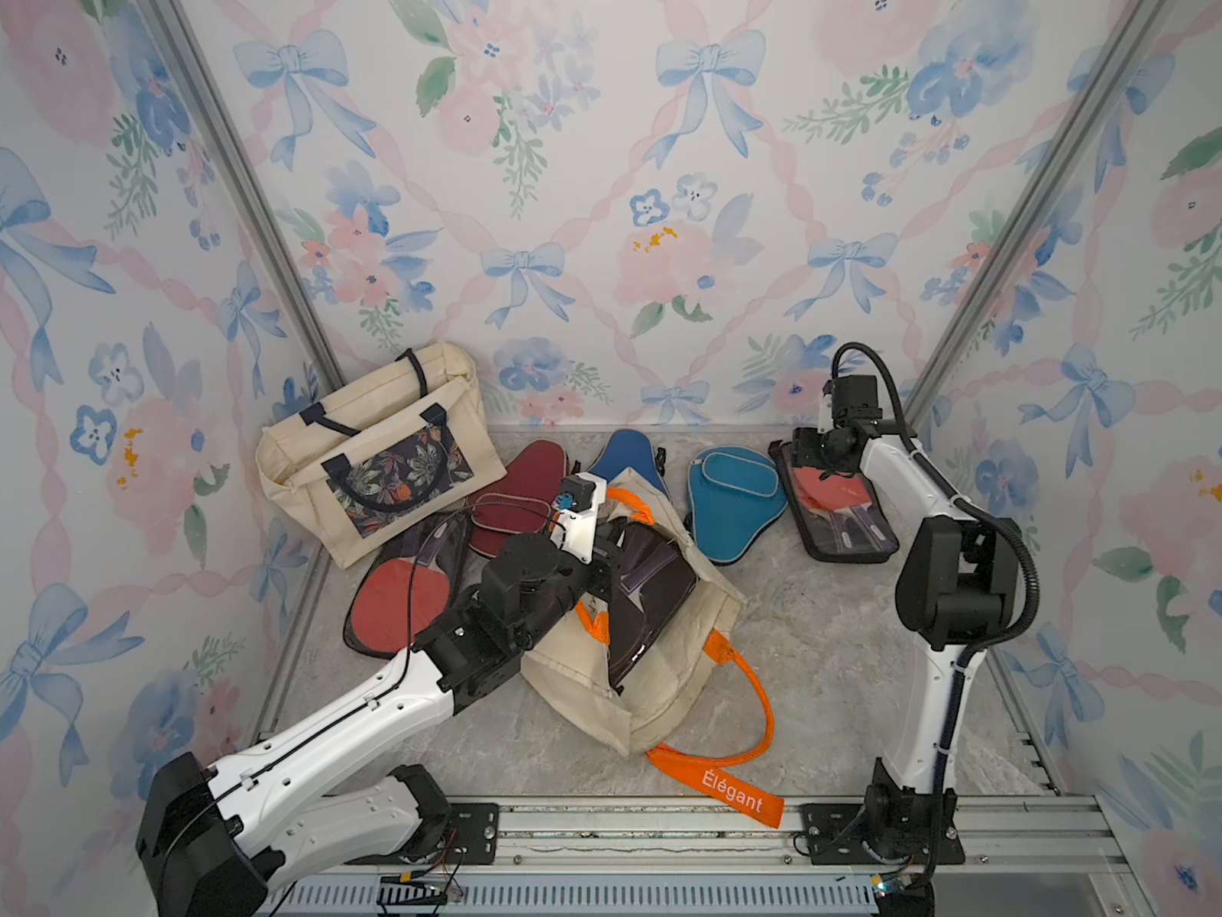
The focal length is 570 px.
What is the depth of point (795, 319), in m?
1.06
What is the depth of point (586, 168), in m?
0.87
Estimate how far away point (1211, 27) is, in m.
0.64
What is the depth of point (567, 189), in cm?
89.0
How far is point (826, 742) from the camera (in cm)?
83.6
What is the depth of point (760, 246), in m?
0.96
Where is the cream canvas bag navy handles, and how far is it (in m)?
(360, 462), 0.957 m
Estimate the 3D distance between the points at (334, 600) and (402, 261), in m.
0.59
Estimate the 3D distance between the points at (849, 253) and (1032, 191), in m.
0.26
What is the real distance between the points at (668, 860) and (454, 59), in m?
1.10
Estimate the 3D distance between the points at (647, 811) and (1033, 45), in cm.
114.0
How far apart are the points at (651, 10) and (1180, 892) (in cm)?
125.3
